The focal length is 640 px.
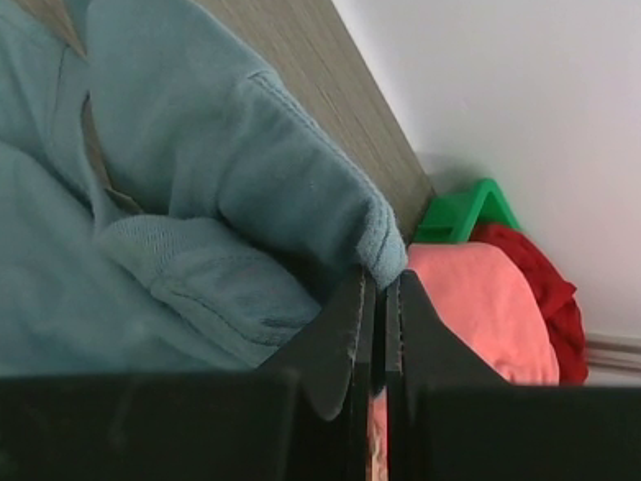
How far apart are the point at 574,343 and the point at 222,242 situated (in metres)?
0.511

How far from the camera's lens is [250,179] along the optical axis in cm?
17.7

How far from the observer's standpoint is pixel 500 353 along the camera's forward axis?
1.533ft

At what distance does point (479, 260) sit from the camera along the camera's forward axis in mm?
466

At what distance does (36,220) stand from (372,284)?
22.7cm

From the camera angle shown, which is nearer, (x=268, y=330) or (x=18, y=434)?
(x=18, y=434)

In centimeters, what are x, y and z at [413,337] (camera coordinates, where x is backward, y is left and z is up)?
(-9.8, -1.4, -1.5)

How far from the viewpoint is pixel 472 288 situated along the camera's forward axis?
0.458 m

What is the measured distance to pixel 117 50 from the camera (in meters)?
0.218

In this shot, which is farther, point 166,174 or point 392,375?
point 166,174

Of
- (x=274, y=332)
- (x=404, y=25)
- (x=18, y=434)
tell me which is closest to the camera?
(x=18, y=434)

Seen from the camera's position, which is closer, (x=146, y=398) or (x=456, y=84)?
(x=146, y=398)

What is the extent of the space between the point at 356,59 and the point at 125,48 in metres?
0.326

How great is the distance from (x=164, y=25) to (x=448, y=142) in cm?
39.6

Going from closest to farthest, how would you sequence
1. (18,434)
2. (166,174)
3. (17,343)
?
1. (18,434)
2. (166,174)
3. (17,343)

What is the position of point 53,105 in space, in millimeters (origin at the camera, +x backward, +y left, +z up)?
(-333, 133, 68)

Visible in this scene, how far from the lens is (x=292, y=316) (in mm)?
166

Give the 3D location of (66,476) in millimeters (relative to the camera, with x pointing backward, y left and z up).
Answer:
(-34, 12, -12)

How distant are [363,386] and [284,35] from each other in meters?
0.415

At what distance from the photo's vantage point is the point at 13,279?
11.43 inches

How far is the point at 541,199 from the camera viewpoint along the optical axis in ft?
1.850

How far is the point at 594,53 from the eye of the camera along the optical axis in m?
0.431

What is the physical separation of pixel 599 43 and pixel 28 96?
357 millimetres
